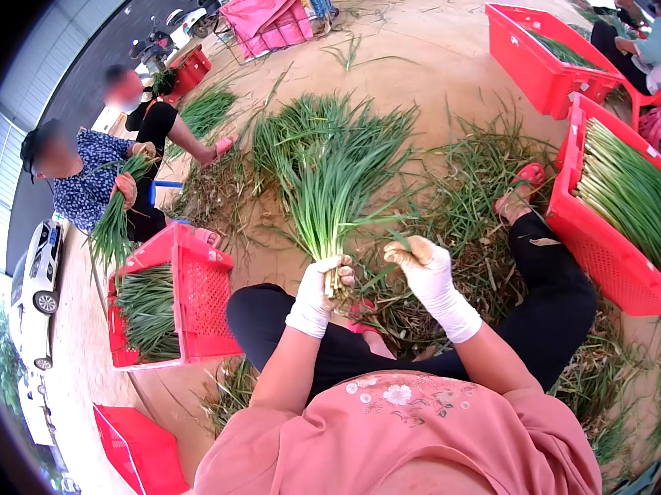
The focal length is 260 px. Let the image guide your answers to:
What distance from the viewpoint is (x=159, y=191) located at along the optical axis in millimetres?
1366

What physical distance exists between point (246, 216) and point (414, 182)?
639 millimetres

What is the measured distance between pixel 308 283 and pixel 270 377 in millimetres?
166

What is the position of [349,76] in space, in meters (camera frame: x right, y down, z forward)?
(0.073, -0.838, 1.040)

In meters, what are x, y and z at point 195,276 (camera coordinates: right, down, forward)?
(-0.439, 0.092, 0.737)

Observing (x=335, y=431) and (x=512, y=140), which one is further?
(x=512, y=140)

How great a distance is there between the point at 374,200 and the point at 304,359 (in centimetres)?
54.7

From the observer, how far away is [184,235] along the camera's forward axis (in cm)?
68.2

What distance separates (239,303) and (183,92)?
7.331 ft

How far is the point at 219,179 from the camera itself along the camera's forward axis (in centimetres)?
107.9

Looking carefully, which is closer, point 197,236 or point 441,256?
point 441,256

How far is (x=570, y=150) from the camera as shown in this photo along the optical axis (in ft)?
1.09

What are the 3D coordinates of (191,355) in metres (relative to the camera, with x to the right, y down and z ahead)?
(-0.365, 0.275, 0.542)

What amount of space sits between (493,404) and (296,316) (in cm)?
31.0

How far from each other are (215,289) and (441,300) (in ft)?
2.43

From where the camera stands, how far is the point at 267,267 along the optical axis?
0.87m

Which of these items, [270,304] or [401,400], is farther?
[270,304]

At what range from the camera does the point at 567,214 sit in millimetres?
350

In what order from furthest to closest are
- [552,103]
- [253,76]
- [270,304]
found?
[253,76] > [552,103] > [270,304]

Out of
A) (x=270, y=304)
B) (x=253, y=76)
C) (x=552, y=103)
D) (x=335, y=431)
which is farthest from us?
(x=253, y=76)

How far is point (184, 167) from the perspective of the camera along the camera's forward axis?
4.187ft

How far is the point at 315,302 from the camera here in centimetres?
39.9

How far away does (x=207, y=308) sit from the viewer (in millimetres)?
738
